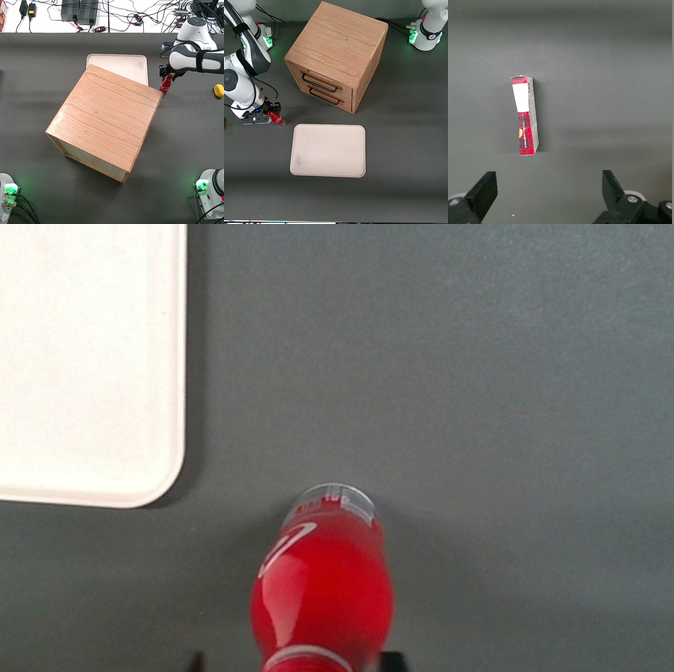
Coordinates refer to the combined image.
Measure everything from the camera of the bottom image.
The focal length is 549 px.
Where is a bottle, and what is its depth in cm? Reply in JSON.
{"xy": [325, 590], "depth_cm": 17.1}
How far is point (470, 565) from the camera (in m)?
0.30
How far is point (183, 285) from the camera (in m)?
0.28
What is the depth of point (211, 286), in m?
0.28
